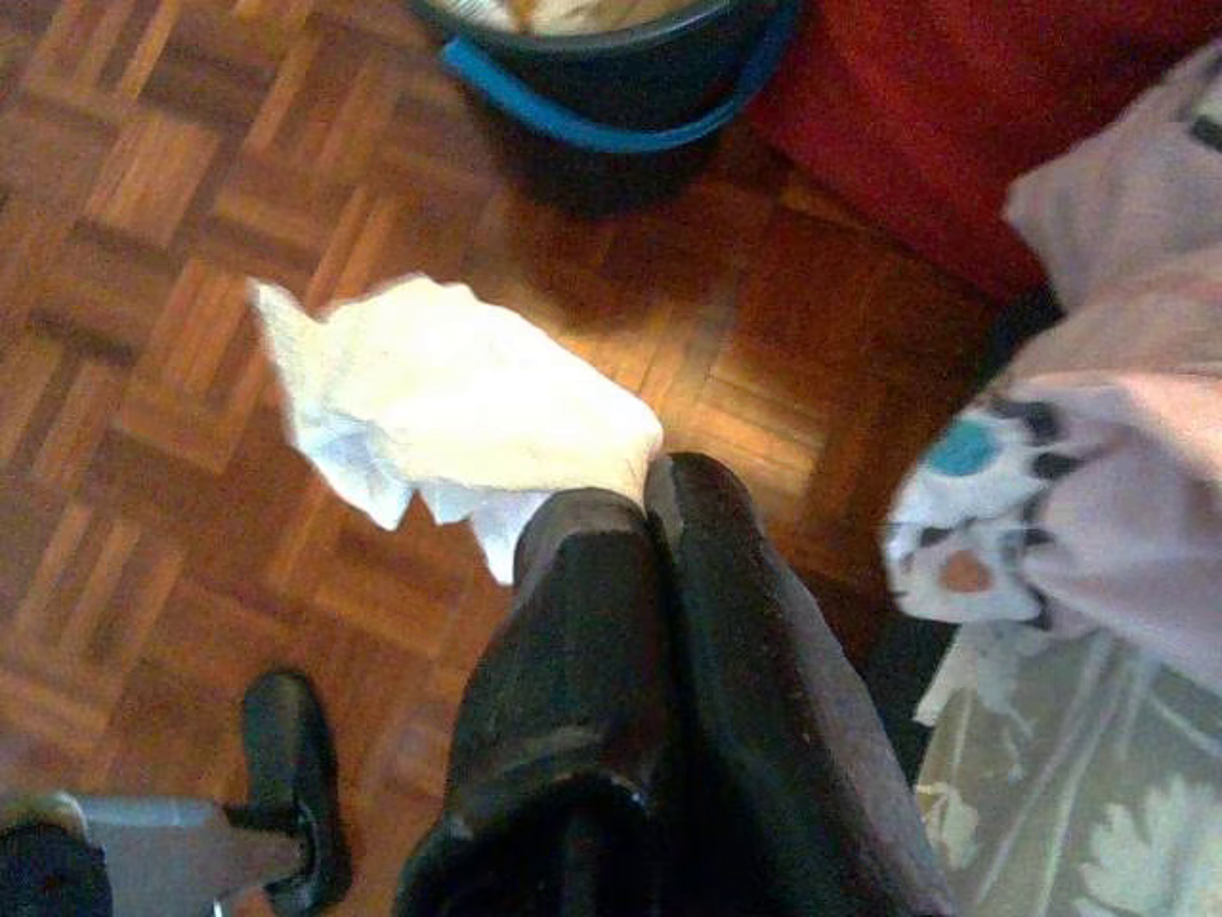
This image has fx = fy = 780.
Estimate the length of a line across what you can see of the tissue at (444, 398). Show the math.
Physical size ≈ 4.2 cm
Opposite edges: (376, 525), (494, 306)
Apparent size = √((494 − 376)² + (525 − 306)²) = 249 px
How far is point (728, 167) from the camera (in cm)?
70.2
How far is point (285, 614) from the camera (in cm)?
68.6
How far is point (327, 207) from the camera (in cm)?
72.6
